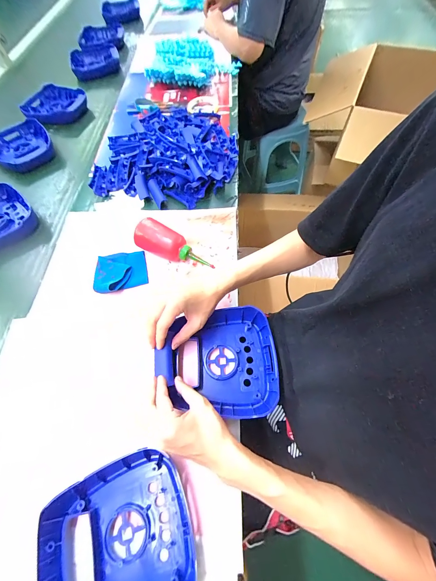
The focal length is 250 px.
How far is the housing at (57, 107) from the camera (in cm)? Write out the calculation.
Endpoints: (20, 105), (87, 111)
True size ≈ 20.7 cm
Size in pixels = √((87 − 20)² + (111 − 105)²) = 67 px
Depth = focal length × true size / size in pixels = 250 × 20.7 / 67 = 77.2 cm
